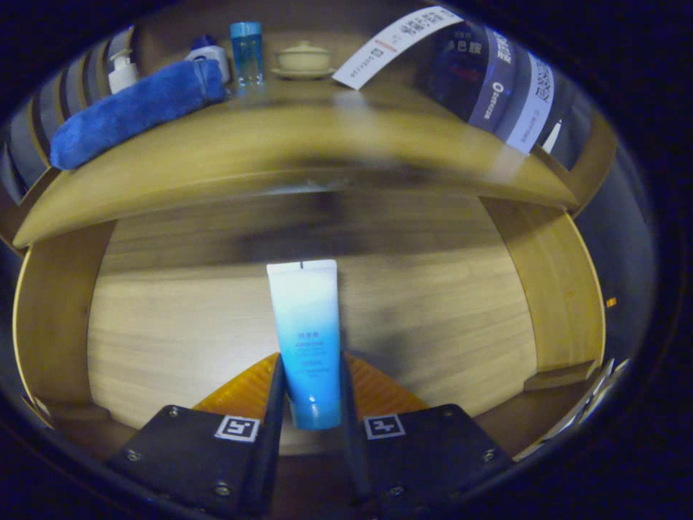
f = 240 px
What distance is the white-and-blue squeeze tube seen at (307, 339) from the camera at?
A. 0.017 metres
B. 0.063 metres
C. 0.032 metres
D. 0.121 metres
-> D. 0.121 metres
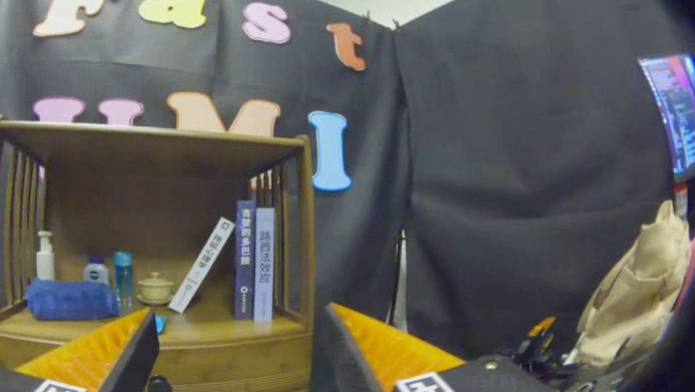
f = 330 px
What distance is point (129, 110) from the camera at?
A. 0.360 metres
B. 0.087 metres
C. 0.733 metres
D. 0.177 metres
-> C. 0.733 metres
